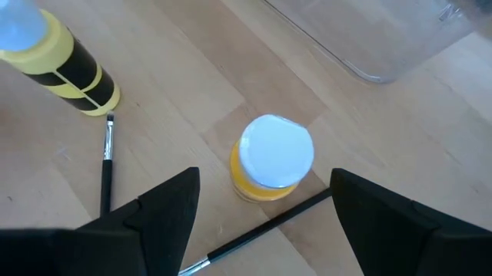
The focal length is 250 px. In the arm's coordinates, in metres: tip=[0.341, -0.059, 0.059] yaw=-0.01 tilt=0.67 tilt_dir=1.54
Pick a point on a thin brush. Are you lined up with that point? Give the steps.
Thin brush: pixel (254, 234)
Spot straight below the gripper: (269, 178)
Error right in the image ≈ -0.003 m
Error up in the image ≈ -0.028 m
Image right, in the arm's axes = (cos(yaw), sin(yaw)) = (cos(-0.01), sin(-0.01)) = (1.000, -0.010)
Image up, in the arm's axes = (-sin(yaw), cos(yaw)) = (0.010, 1.000)
Move = error right × image right + error up × image up = -0.003 × (1.000, -0.010) + (-0.028) × (0.010, 1.000) = (-0.003, -0.028) m
Target = tip + move = (0.341, -0.059) + (-0.003, -0.028) = (0.338, -0.087) m
Length of the move = √((-0.003)² + (-0.028)²) = 0.028 m
Lined up (within 0.02 m)? 0.028 ≥ 0.02, so no
